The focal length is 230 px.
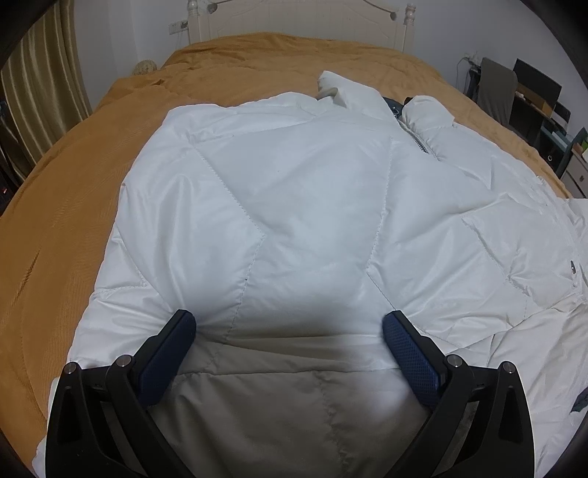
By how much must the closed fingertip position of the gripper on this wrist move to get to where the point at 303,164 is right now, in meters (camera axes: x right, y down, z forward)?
(0.008, -0.085, 0.001)

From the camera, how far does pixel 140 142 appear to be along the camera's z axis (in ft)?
0.904

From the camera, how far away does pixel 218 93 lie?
404 mm

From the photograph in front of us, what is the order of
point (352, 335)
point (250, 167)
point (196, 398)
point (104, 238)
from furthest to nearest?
point (104, 238) → point (250, 167) → point (352, 335) → point (196, 398)

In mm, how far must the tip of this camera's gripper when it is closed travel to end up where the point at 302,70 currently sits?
715

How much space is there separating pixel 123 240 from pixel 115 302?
3.9 centimetres

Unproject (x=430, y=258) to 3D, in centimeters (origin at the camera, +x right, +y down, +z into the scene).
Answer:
(8.4, 0.7, 11.6)

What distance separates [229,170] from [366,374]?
13.3 centimetres

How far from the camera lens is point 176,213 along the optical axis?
0.117 meters

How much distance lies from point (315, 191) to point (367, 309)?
0.228 ft

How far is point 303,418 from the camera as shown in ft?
0.237

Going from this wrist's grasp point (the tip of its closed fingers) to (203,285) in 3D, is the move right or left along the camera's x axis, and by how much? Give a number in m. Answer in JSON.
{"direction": "left", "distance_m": 0.043}

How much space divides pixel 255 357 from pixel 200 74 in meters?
0.832

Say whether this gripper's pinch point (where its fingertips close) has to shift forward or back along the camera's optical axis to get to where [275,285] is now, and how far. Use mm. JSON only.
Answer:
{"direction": "back", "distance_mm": 25}

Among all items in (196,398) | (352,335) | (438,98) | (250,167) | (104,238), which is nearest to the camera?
(196,398)

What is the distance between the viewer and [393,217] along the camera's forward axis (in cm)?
12.5

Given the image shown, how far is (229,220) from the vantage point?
117 millimetres

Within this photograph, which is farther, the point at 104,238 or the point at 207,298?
the point at 104,238

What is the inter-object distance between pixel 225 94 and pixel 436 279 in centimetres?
50.6

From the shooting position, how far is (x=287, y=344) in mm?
98

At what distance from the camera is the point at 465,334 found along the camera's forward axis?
3.86 inches

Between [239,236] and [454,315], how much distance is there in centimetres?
13.3

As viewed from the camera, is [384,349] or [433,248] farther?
[433,248]

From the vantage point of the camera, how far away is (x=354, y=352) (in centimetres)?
9.5

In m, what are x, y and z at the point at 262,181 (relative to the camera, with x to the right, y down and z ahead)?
(-0.016, -0.037, 0.126)

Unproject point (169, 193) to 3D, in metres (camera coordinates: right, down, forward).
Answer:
(-0.073, -0.032, 0.120)

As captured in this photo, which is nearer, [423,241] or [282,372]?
[282,372]
